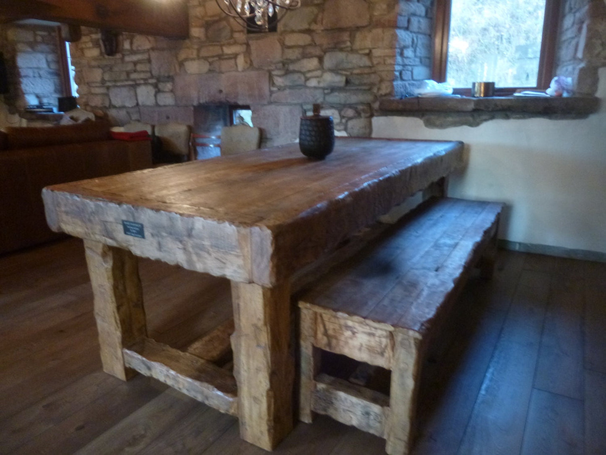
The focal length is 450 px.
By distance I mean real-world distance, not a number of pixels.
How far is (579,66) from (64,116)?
16.4ft

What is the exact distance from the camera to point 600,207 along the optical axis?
278 centimetres

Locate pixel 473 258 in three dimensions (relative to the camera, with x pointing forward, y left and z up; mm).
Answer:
(1812, -690, -126)

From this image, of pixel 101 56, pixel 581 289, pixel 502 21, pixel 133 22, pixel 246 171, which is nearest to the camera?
pixel 246 171

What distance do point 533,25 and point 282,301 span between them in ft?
9.44

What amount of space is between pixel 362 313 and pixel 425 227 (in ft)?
3.22

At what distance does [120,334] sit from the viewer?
1.67m

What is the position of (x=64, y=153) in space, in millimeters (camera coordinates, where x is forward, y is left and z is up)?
(3170, 1686, 521)

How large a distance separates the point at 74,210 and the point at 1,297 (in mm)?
1322

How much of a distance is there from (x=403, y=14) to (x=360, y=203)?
7.39ft

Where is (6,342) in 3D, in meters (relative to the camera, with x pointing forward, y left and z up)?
(1.96, 1.30, -0.50)

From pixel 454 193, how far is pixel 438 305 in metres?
2.06

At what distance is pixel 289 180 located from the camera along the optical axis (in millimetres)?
1624

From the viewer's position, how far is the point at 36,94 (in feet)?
20.7

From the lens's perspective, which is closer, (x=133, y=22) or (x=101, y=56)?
(x=133, y=22)

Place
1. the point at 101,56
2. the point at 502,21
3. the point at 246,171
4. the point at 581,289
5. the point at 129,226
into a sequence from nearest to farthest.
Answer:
the point at 129,226, the point at 246,171, the point at 581,289, the point at 502,21, the point at 101,56

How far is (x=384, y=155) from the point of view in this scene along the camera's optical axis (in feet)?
7.42

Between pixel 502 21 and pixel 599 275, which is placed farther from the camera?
pixel 502 21

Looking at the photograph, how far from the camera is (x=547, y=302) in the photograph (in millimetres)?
2320

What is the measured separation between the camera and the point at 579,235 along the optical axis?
288 cm

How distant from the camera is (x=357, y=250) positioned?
1.82m

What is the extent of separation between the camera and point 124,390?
166cm

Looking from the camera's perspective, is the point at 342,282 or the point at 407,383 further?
the point at 342,282
